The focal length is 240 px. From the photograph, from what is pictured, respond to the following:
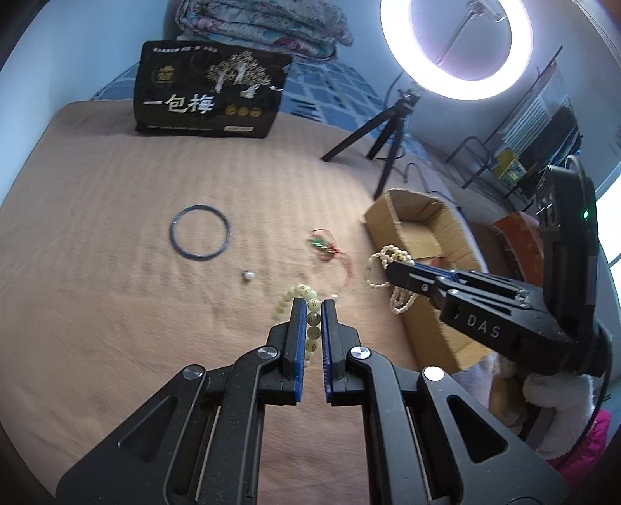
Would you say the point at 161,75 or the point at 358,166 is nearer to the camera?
the point at 161,75

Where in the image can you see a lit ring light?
[454, 47]

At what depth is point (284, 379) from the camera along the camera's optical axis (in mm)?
66

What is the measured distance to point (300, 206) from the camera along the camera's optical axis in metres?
0.328

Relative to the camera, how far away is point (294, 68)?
29.25 inches

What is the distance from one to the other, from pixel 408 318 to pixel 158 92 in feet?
1.527

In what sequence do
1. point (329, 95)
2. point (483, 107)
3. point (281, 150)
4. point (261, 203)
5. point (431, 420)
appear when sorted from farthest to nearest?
point (483, 107) > point (329, 95) > point (281, 150) > point (261, 203) > point (431, 420)

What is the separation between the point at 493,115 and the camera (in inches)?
59.24

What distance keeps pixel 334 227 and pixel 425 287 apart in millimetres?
196

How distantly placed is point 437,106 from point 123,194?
82.19 inches

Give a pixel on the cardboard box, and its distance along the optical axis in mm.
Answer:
(388, 229), 297 mm

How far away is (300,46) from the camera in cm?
74.3

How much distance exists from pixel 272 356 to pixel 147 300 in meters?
0.183

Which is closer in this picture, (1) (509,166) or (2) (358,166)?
(2) (358,166)

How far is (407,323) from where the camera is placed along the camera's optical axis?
0.274 meters

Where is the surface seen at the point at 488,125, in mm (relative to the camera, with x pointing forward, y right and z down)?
(1613, 1701, -1153)

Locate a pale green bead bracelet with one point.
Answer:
(313, 311)

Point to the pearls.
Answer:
(386, 254)

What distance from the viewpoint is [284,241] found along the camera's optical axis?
0.934ft

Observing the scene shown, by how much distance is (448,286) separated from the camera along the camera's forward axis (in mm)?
124

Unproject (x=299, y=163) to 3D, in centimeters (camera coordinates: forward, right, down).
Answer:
(38.0, -2.1, -13.5)

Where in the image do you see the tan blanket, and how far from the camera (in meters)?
(117, 272), 0.182 meters
